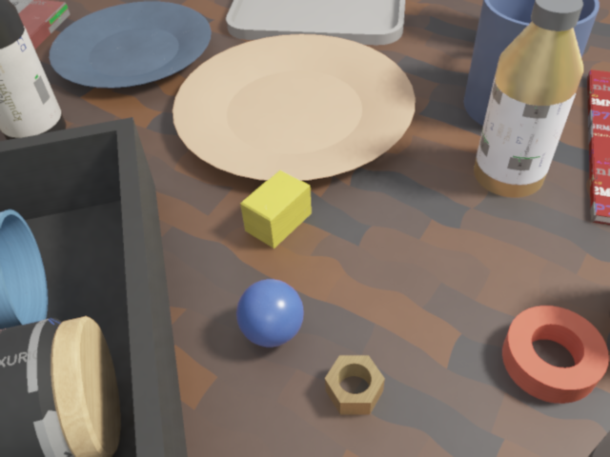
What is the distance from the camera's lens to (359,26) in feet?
2.203

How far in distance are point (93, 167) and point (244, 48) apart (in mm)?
238

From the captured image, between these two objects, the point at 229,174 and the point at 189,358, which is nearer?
the point at 189,358

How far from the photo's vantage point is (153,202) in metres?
0.474

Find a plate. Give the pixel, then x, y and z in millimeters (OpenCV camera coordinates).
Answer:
[130,44], at (-198, -208, 664)

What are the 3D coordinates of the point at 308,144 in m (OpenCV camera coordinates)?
(0.003, -0.077, 0.536)

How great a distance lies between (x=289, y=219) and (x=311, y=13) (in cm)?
34.4

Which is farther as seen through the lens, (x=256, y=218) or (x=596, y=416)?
(x=256, y=218)

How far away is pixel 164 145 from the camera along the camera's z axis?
550 mm

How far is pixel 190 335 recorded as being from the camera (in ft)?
1.348

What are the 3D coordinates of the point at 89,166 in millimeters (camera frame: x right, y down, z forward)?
(-171, -49, 465)

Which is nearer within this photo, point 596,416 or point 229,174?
point 596,416

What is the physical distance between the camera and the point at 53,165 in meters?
0.456

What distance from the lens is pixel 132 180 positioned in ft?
1.342

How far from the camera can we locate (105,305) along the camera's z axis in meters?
0.427

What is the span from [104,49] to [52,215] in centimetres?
25.6

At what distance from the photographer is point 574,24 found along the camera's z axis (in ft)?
1.276

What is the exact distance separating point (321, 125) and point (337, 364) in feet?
0.846
